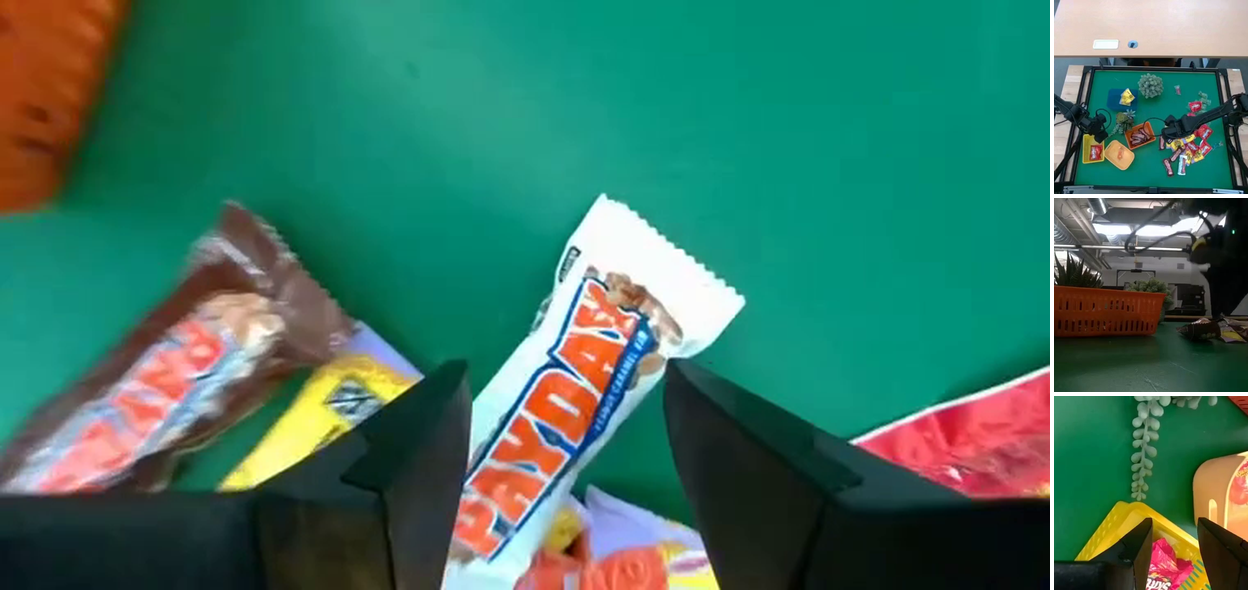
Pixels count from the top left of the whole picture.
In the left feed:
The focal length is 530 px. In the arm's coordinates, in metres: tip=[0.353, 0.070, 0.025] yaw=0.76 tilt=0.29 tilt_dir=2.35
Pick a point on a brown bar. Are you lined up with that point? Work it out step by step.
Brown bar: pixel (181, 386)
Where the gripper would land: (568, 364)
Offset right in the picture ≈ -0.083 m
Offset up in the picture ≈ -0.002 m
Picture right, in the arm's axes = (cos(yaw), sin(yaw)) = (cos(0.76), sin(0.76)) = (0.725, 0.689)
Picture up, in the arm's axes = (-sin(yaw), cos(yaw)) = (-0.689, 0.725)
Move = offset right × picture right + offset up × picture up = -0.083 × (0.725, 0.689) + (-0.002) × (-0.689, 0.725) = (-0.059, -0.059) m
Target = tip + move = (0.353, 0.070) + (-0.059, -0.059) = (0.294, 0.011) m
Length of the move = √((-0.059)² + (-0.059)²) = 0.083 m
Lined up (within 0.02 m)? 0.083 ≥ 0.02, so no
